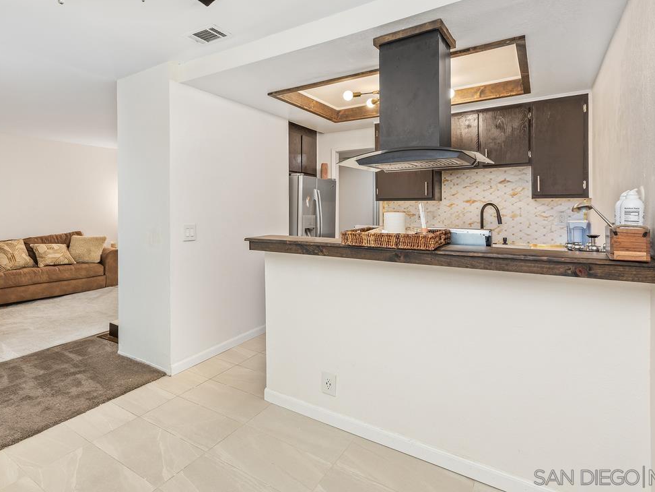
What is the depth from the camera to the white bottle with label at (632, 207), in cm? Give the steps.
Edge pixels: (633, 188), (633, 225)
Real span across the line of sight ~ 14.2 cm
Apparent span = 225 - 188 = 37 px
Focal length ~ 380 px
Distance from the camera = focal length * real span / apparent span = 380 * 14.2 / 37 = 145.8 cm
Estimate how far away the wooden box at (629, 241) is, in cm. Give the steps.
Edge pixels: (607, 243), (651, 243)
Real span across the line of sight ~ 16.0 cm
Apparent span = 651 - 607 = 44 px
Distance from the camera = focal length * real span / apparent span = 380 * 16.0 / 44 = 138.2 cm
